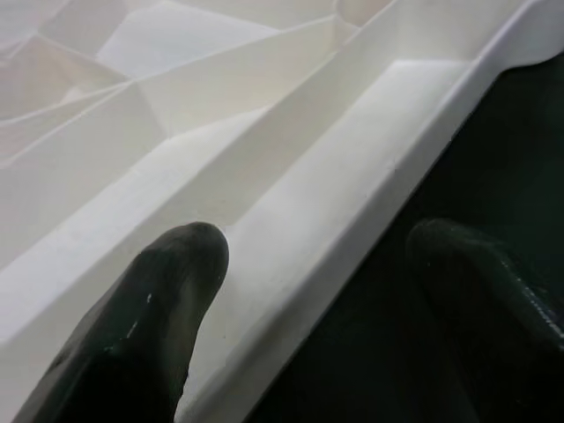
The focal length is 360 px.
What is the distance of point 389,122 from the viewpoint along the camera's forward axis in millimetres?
157

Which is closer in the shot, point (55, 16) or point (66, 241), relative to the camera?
point (66, 241)

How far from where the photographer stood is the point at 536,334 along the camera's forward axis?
56 millimetres

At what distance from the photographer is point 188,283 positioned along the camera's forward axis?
0.072 m

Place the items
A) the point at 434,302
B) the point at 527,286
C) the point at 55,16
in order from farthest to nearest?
the point at 55,16 > the point at 434,302 > the point at 527,286

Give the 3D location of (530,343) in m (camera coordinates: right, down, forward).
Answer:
(0.039, 0.021, 0.057)

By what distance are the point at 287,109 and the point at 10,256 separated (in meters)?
0.125

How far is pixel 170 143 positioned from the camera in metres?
0.180

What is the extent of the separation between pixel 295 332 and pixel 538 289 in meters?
0.066

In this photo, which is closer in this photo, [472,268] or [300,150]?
[472,268]

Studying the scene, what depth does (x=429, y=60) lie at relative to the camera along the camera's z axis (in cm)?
17.5

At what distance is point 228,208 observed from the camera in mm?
135

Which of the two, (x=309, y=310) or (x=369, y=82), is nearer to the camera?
(x=309, y=310)

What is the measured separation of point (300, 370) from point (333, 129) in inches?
4.07

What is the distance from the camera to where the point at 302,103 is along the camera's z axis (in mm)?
150

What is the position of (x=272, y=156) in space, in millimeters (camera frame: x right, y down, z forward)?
(-5, -22, 145)

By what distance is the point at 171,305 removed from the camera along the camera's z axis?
0.065 meters

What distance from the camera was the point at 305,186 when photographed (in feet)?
0.479

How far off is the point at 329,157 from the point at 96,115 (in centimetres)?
10.3

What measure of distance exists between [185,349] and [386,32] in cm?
16.2

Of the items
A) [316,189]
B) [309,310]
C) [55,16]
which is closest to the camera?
[309,310]

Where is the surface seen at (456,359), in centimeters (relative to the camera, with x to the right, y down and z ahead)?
(3.6, 3.2, 7.6)
